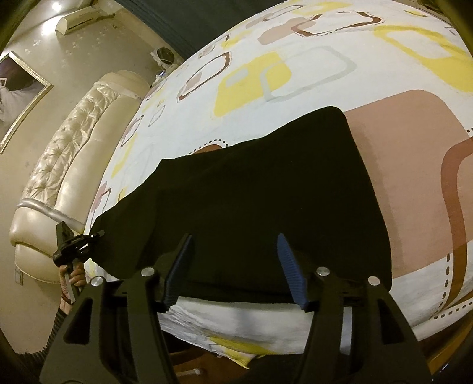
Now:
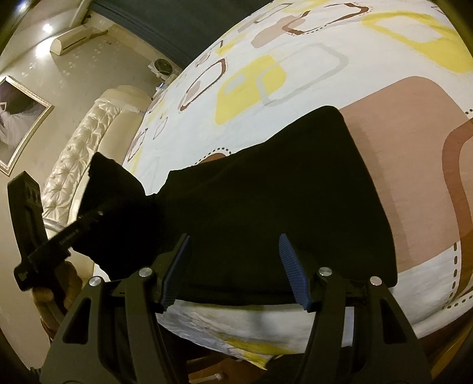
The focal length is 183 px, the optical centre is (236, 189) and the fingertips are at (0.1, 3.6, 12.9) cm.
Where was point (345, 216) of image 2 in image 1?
[341, 218]
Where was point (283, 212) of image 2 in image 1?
[277, 209]
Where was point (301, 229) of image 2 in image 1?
[294, 228]
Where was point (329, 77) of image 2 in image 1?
[334, 80]
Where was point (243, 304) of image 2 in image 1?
[231, 301]
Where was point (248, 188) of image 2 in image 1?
[242, 182]
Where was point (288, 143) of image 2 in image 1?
[288, 139]
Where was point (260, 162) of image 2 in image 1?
[257, 156]
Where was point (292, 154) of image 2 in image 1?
[291, 151]
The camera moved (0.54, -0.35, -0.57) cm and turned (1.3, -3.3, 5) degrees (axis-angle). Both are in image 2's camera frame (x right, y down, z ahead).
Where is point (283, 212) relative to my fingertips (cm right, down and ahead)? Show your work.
Same point in image 1: (277, 209)
Lens distortion: small
Without the rotation = (277, 209) rotated by (-1.3, 3.3, -5) degrees = (290, 209)
Shift in x = 290 − 283 = 7 px, too small to triangulate
Depth ≈ 14.6 cm
Right of the camera ≈ 3.9 cm
Down from the camera ≈ 1.9 cm
From the fingertips = (right, down, depth) − fingertips = (3.9, 1.9, 14.6) − (0.1, 3.6, 12.9) = (3.8, -1.7, 1.7) cm
Between the fingers? no
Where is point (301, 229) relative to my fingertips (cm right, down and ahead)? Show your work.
Same point in image 1: (294, 228)
Lens distortion: too large to triangulate
Depth ≈ 13.1 cm
Right of the camera ≈ 4.9 cm
Down from the camera ≈ 3.1 cm
From the fingertips = (right, down, depth) − fingertips = (4.9, 3.1, 13.1) − (0.1, 3.6, 12.9) = (4.8, -0.5, 0.2) cm
Between the fingers? maybe
